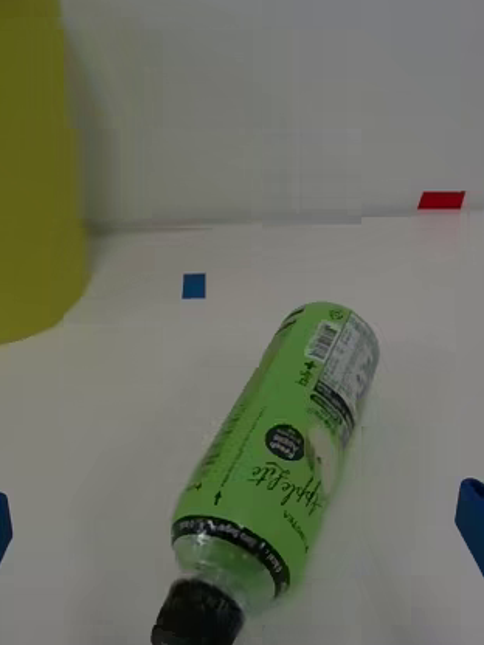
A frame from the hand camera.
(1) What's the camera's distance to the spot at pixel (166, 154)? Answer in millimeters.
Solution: Somewhere near 537 millimeters.
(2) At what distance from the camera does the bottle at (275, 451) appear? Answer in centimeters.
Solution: Roughly 26.7 centimeters.
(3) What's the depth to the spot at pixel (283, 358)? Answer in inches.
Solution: I'd say 12.5 inches.
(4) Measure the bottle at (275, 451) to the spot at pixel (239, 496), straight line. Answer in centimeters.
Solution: Around 2.9 centimeters, point to point.
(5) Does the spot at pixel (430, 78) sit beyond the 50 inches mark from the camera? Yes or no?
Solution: No
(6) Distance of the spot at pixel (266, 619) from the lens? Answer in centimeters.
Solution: Depth: 26.8 centimeters.
